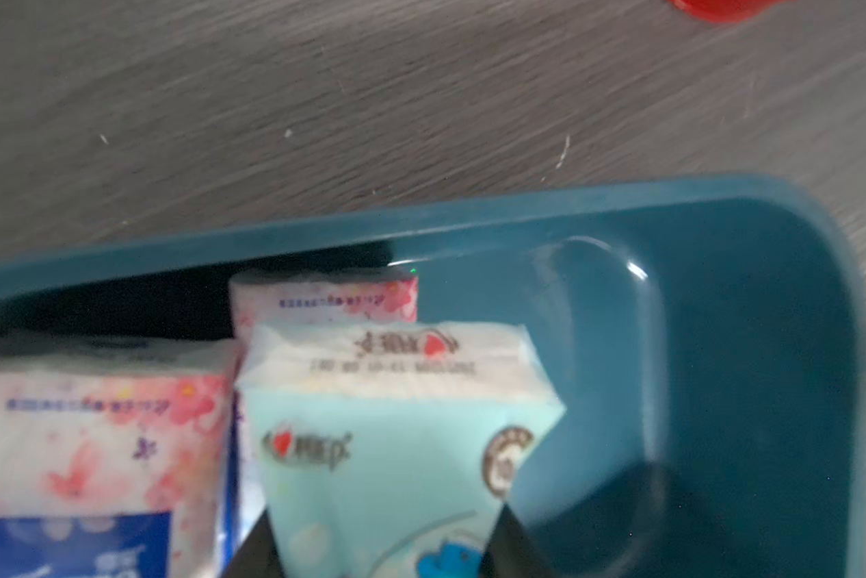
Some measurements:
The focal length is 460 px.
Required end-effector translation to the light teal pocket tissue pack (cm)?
0.3 cm right, 4.1 cm up and 1.3 cm back to get there.
